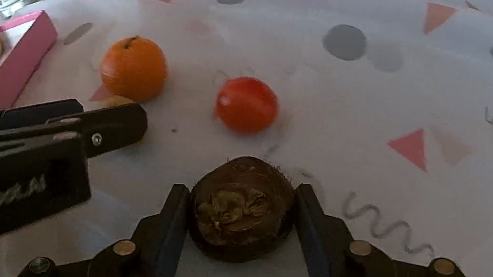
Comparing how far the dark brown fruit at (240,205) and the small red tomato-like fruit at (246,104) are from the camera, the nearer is the dark brown fruit.
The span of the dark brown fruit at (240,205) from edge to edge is 4.1cm.
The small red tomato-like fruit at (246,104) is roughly 2.9cm across.
